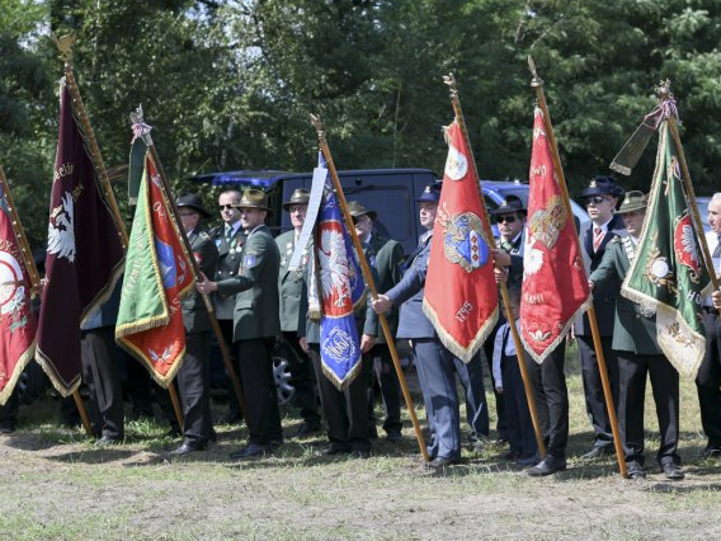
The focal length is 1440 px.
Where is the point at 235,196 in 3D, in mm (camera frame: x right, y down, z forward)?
(-959, -570, 11150)

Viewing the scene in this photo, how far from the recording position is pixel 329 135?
22666mm

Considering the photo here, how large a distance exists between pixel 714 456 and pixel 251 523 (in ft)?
12.7

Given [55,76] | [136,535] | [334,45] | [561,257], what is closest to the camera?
[136,535]

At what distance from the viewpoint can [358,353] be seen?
10.4m

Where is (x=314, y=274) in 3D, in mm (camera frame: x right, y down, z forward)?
(-332, 32, 10394)

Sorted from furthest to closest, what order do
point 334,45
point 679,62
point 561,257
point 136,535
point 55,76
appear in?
1. point 679,62
2. point 334,45
3. point 55,76
4. point 561,257
5. point 136,535

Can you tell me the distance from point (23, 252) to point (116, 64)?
1023 centimetres

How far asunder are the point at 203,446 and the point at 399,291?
81.2 inches

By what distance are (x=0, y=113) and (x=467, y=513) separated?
26.5 feet

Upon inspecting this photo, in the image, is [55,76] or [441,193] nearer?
[441,193]

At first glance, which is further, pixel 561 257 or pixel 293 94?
pixel 293 94

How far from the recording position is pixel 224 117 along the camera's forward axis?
21.6 meters

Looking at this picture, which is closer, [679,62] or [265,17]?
[265,17]

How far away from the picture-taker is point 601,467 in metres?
9.86

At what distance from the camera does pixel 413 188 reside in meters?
13.7

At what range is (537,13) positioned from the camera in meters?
32.4

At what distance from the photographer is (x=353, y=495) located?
9005 mm

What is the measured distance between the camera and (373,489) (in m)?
9.24

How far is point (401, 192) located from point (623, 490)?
5304 millimetres

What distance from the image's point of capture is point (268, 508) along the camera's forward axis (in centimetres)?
860

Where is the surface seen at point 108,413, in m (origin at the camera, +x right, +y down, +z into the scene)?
(-1.98, 1.12, 11.43)

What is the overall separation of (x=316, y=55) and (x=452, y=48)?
2.81 metres
